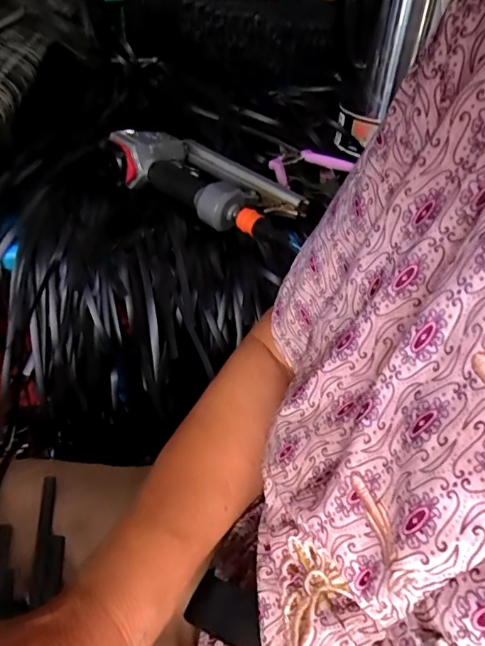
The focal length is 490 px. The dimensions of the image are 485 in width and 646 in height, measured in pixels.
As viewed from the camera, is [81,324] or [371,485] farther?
[81,324]

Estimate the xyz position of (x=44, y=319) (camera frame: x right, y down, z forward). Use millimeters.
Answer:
(-232, -5, 576)

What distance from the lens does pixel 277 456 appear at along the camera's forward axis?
0.875 ft

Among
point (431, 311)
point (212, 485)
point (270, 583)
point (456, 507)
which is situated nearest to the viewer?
point (456, 507)

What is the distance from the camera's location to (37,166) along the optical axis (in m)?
0.642

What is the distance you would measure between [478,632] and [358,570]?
5.5 cm

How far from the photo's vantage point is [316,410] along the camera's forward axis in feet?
0.839

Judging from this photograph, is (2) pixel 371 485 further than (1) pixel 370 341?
No

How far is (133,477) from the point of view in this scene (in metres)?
0.416

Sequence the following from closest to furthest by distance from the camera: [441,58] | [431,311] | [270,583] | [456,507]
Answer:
[456,507] → [431,311] → [441,58] → [270,583]

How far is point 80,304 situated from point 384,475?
44.0cm

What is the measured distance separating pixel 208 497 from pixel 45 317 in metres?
0.376

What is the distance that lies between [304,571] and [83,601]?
0.106 m

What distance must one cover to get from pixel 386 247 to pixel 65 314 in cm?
42.6

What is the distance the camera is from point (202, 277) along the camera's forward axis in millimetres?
587

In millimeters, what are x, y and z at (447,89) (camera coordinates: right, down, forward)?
(86, -98, 207)

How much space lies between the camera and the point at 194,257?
1.914 ft

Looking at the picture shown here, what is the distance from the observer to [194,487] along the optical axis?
0.936 ft

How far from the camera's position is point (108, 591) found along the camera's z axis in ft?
0.773

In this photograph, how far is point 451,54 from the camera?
0.203 metres

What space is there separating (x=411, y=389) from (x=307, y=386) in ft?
0.242

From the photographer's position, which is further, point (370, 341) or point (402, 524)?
point (370, 341)

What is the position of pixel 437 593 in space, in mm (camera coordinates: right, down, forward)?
(66, 91, 165)
